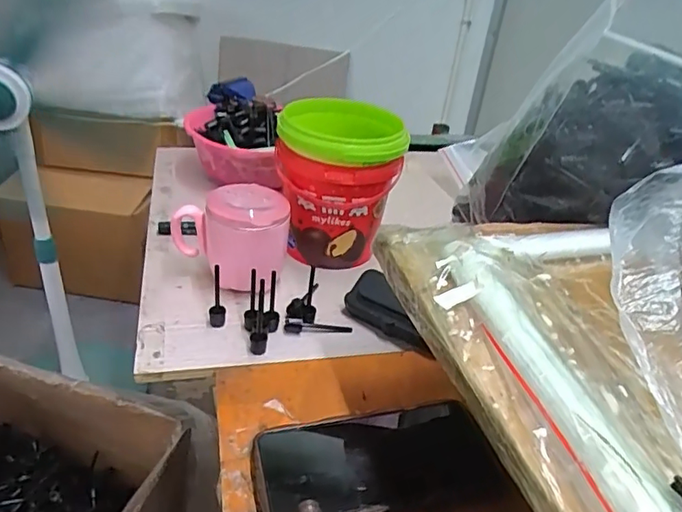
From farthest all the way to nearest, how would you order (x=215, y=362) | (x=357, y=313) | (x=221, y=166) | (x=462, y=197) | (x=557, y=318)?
1. (x=221, y=166)
2. (x=462, y=197)
3. (x=357, y=313)
4. (x=215, y=362)
5. (x=557, y=318)

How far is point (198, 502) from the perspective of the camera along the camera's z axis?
2.319ft

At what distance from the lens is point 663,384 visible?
0.843ft

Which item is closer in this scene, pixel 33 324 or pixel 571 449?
pixel 571 449

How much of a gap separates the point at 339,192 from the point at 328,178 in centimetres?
2.0

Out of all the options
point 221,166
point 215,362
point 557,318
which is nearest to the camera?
point 557,318

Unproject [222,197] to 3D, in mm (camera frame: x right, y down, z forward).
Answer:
(-113, -56, 511)

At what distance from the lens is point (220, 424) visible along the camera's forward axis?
1.299 feet

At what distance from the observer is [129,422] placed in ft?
2.512

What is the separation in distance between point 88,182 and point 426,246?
1.452m

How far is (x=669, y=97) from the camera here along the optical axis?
0.409 meters

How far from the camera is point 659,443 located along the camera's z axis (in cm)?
24.0

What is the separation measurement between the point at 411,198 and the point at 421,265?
0.517 m

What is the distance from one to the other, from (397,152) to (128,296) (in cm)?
126.4

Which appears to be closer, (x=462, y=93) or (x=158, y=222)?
(x=158, y=222)

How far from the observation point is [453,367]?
0.923ft

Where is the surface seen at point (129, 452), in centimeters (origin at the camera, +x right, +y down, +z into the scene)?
(-33.4, 31.0, 84.6)

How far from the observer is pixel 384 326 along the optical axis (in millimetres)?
495

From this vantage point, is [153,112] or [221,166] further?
[153,112]

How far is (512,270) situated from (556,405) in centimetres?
10.9

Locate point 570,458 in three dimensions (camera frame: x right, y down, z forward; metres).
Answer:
(0.093, 0.082, 0.218)

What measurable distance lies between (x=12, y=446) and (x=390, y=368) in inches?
30.71

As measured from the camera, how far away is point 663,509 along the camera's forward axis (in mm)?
192
